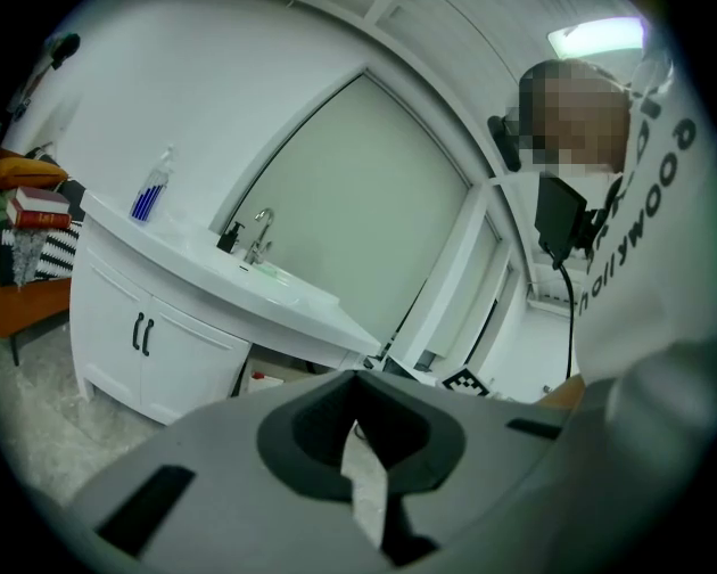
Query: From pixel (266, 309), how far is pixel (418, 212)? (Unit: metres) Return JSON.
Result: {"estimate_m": 1.39}
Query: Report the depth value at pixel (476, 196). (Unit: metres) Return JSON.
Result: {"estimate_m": 1.47}
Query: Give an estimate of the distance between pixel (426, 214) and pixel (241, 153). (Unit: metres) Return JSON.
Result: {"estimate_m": 1.40}
